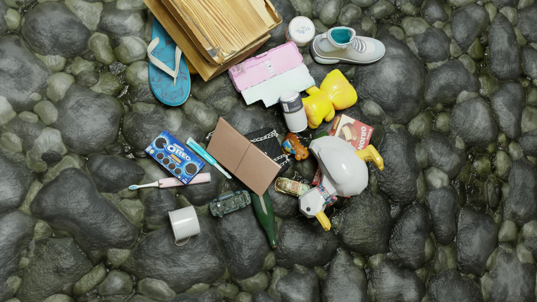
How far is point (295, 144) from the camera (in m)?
1.130
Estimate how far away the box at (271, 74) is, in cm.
115.7
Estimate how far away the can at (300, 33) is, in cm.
119.9
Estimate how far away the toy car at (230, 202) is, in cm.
110.2
